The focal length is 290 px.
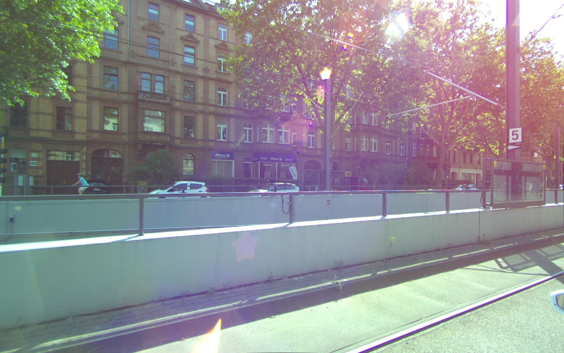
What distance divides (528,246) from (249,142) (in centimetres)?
2941

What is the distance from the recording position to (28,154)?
23921 mm

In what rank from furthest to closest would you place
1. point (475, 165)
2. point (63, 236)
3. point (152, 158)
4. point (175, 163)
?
point (475, 165)
point (175, 163)
point (152, 158)
point (63, 236)

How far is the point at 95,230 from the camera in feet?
31.3

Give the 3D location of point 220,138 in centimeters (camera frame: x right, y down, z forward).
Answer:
(-715, -436, 3243)

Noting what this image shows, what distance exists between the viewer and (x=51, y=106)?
24.5 m

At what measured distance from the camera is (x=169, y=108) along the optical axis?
29.4 m

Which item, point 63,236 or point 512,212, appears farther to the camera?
point 63,236

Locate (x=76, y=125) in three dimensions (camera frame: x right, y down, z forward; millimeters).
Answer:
(-18274, -4494, 25464)

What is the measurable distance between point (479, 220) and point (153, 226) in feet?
32.8

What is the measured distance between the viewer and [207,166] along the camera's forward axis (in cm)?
3151

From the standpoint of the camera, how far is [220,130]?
3245 centimetres

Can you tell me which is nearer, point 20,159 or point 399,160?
point 20,159

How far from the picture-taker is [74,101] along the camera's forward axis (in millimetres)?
25391

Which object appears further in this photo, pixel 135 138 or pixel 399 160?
pixel 399 160

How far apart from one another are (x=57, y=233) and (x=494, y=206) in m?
12.5

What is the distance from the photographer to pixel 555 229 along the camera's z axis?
8.33 metres

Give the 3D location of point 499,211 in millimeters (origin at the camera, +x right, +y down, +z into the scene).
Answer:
(5377, 780, 7228)

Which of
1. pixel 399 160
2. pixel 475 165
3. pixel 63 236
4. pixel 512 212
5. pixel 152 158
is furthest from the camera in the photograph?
pixel 475 165

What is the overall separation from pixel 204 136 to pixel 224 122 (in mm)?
2914

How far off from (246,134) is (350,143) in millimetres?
16288

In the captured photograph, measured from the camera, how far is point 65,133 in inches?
986

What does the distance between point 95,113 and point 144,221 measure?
21.3 m
